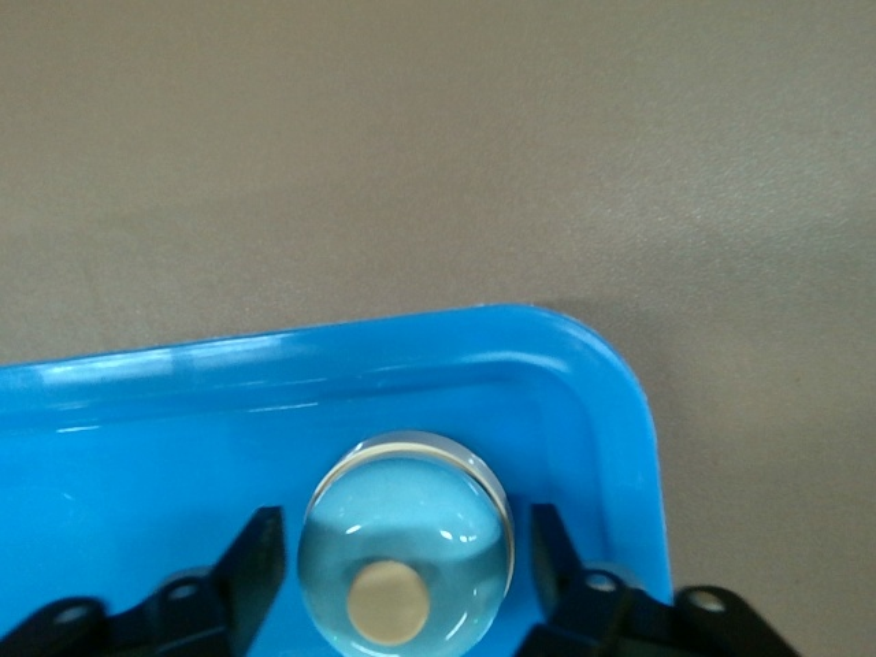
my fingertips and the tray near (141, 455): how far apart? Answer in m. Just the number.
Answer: 0.093
